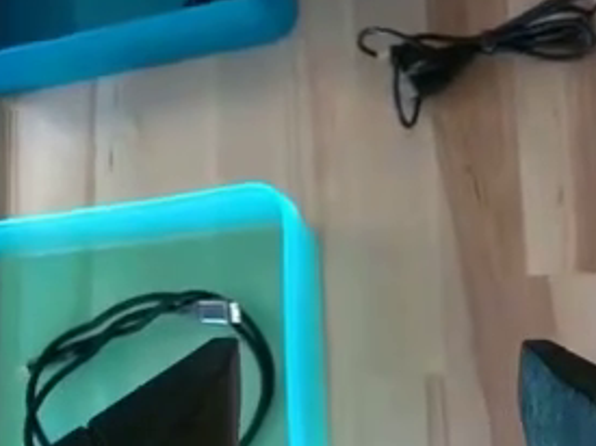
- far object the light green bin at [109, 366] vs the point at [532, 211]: light green bin at [109, 366]
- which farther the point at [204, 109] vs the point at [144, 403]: point at [204, 109]
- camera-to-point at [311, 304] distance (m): 0.37
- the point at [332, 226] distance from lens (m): 0.40
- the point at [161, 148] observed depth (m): 0.45
